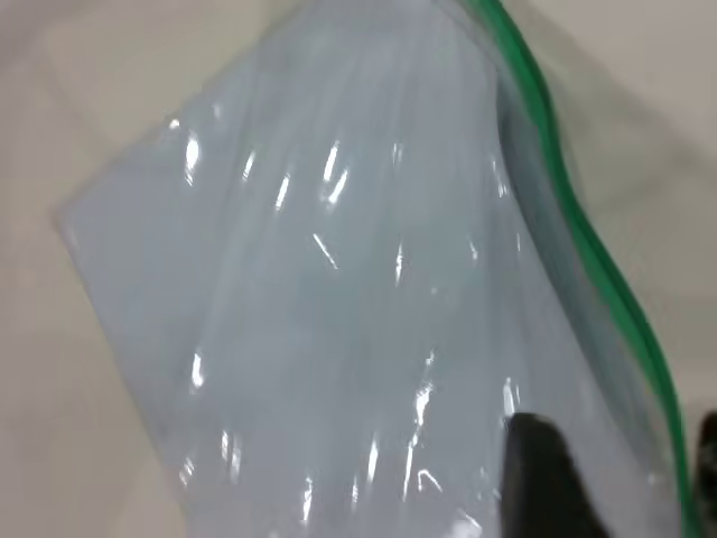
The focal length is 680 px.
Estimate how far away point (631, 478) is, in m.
0.230
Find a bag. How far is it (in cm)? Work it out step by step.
Location: (315, 315)
Endpoints: (143, 422), (592, 231)
Apparent span = √((592 - 143)² + (422 - 231)²) = 488 px
Actual span ≈ 21.3 cm
Distance from the camera = focal length × actual span / apparent span = 680 × 21.3 / 488 = 29.7 cm
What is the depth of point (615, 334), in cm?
24.3
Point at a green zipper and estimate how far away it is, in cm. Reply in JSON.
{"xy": [583, 235], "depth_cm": 25.6}
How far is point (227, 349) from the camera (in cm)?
30.7
